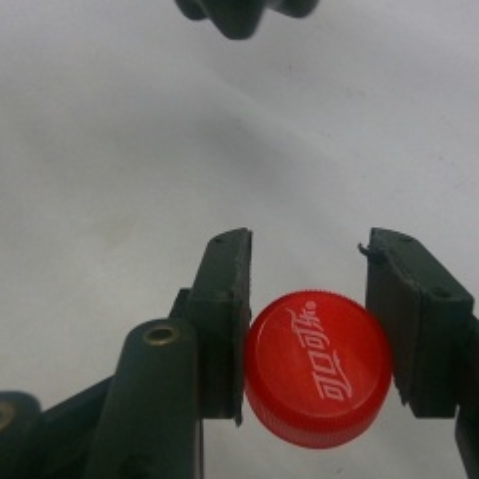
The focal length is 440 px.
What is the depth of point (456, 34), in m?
0.249
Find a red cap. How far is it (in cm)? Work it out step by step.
Position in the image: (316, 346)
Endpoints: (318, 292), (318, 448)
Apparent size = 448 - 292 = 156 px
Physical size ≈ 2.5 cm
Distance = focal length * physical size / apparent size = 440 * 2.5 / 156 = 7.1 cm
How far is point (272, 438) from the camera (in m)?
0.150
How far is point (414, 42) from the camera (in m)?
0.248
